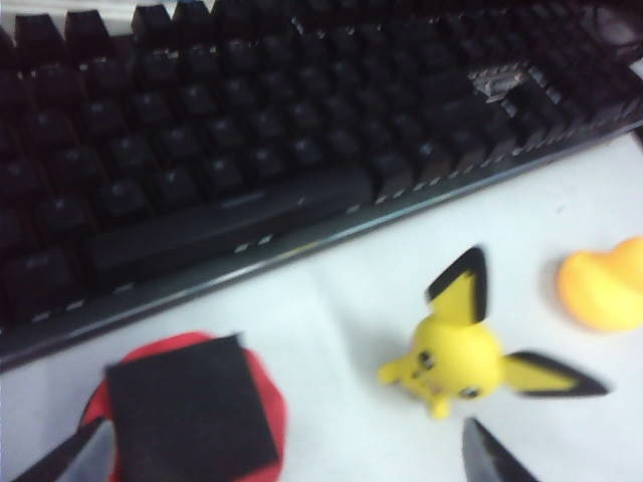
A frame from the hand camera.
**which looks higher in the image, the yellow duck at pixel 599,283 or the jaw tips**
the yellow duck at pixel 599,283

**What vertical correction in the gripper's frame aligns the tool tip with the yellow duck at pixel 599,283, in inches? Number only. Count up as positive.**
-1.6

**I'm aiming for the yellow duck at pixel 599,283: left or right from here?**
right

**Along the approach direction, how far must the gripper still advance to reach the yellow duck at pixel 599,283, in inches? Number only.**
4.5

